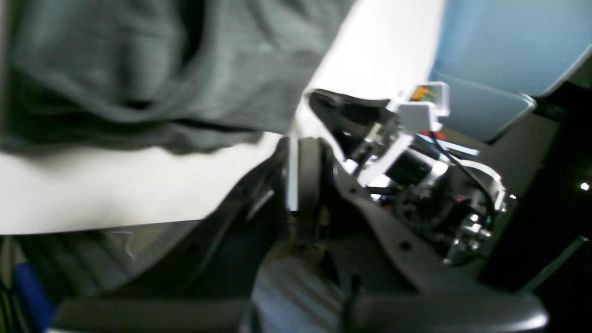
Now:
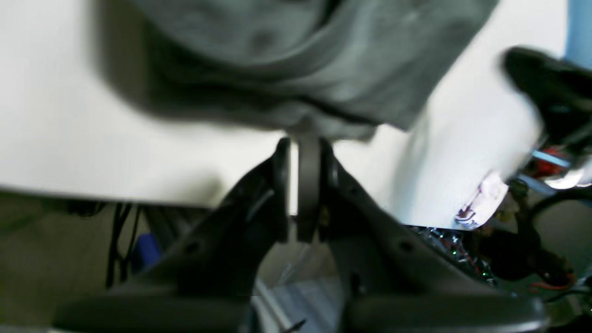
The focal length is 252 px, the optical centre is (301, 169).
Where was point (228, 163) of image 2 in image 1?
[106, 183]
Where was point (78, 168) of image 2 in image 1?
out of view
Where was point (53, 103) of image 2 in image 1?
out of view
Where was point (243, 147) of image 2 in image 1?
[121, 166]
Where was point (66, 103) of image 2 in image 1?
out of view
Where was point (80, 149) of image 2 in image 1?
out of view
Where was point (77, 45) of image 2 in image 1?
out of view
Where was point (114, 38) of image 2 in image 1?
out of view
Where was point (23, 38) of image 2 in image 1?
out of view
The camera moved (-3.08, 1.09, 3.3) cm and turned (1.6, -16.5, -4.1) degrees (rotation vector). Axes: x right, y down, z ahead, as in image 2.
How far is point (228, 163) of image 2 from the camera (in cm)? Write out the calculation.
In image 1: (106, 183)
Lens distortion: small
With the camera's turn undone = (106, 183) rotated by (-1.6, 16.5, 4.1) degrees = (202, 178)
Shift in x = 202 − 228 = -26 px
Pixels from centre = 202 − 301 = -99 px
Depth = (focal length × move right − pixels from centre × move ahead) ÷ shift = (252 × (-3.08) − (-99) × 3.3) ÷ (-26) = (-776.16 − (-326.7)) ÷ (-26) = -449.46 ÷ (-26) = 17.3 cm
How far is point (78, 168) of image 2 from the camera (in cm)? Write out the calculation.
In image 1: out of view, so can't triangulate
Depth ≈ 11.5 cm
